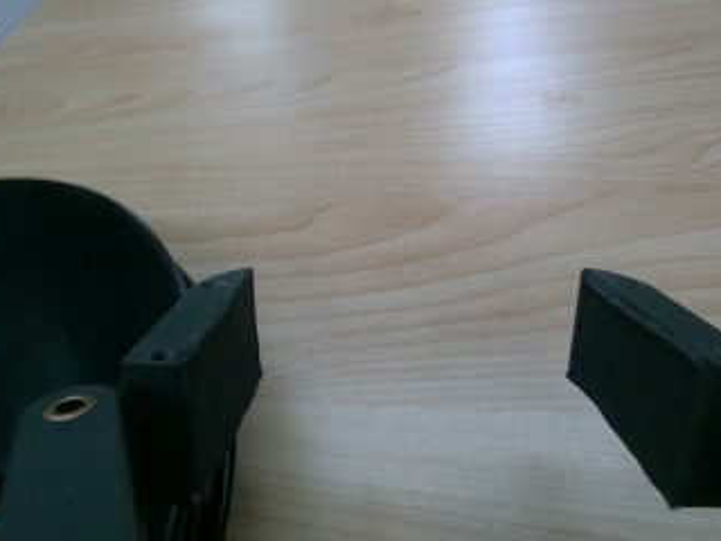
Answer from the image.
Prompt: Is point (406, 30) more remote from the camera than the pan located at (12, 294)? (Y/N)
Response: Y

Prompt: Which has the larger depth value, point (634, 519) or point (719, 233)?
Response: point (719, 233)

Prompt: Tell me the distance from the viewpoint to point (111, 501). In m, please. Number only.
Response: 0.050

Prompt: Say the depth of point (312, 197). In m, please. Number only.
Response: 0.212

Prompt: What depth does the camera see point (127, 102) at in m? Number only.
Response: 0.288

Prompt: How far into the scene is point (643, 438), counting from the camera in m? Number only.
Response: 0.077

Prompt: Measure how far the pan located at (12, 294) and point (312, 197) are from each other. In m, please. Number only.
Response: 0.116

